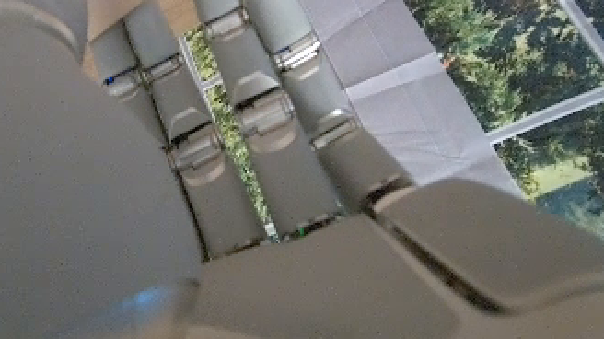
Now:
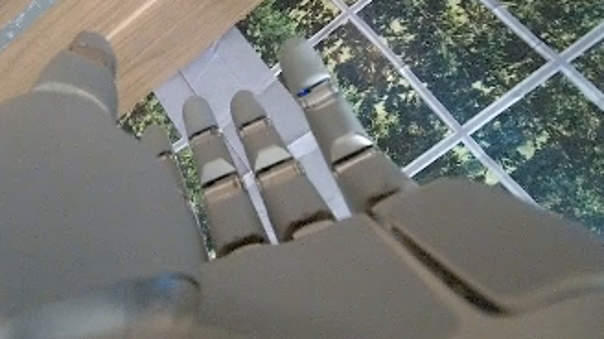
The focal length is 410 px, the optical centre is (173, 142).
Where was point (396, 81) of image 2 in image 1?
[551, 12]
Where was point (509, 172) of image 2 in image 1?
out of view
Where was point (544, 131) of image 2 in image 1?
out of view
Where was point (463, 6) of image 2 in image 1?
out of view
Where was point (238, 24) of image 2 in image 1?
out of view
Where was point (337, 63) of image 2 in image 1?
out of view
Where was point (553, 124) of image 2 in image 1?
out of view
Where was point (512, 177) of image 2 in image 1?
out of view
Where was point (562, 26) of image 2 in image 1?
out of view
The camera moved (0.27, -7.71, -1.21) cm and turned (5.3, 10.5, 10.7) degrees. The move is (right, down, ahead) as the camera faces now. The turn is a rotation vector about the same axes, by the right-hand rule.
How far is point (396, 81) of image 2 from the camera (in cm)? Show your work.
Same point in image 1: (551, 12)
Lens distortion: small, but non-square pixels can throw off triangulation
Depth ≈ 52.7 cm
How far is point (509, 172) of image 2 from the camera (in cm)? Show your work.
Same point in image 1: out of view, so can't triangulate
Depth ≈ 47.3 cm
